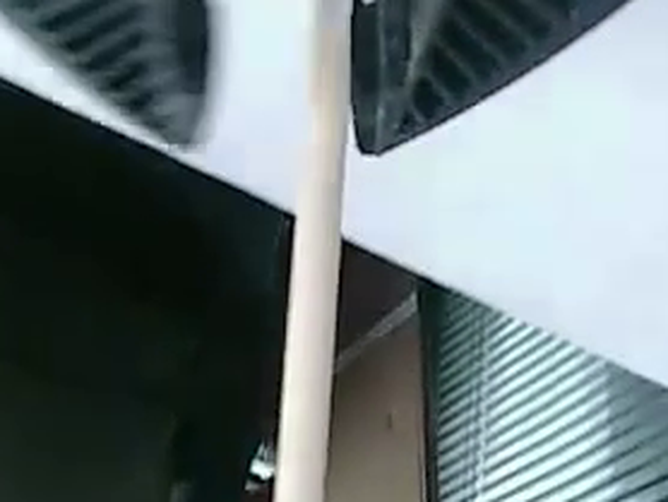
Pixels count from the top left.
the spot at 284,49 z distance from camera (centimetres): 41.6
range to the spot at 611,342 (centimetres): 55.3
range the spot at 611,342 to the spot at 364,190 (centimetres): 16.6
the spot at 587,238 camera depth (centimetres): 49.1
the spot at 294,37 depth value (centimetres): 41.2
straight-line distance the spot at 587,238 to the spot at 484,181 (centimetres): 6.0
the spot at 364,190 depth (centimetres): 47.6
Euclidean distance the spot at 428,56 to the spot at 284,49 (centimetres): 30.9
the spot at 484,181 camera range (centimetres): 46.6
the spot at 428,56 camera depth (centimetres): 11.4
